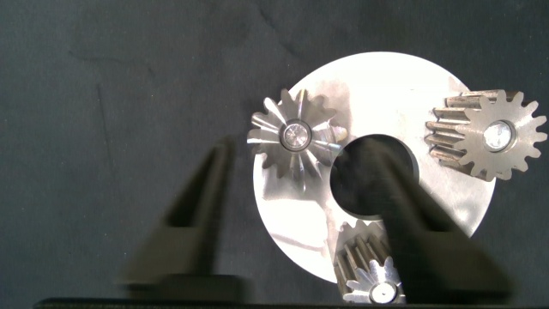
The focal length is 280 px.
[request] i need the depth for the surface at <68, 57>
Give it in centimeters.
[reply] 15.6
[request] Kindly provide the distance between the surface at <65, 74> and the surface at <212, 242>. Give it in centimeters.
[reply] 14.6
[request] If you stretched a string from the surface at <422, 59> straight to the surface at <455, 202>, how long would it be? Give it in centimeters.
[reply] 8.3
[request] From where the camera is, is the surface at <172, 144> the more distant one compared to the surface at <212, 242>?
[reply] Yes.
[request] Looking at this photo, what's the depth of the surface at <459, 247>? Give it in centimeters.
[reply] 7.4
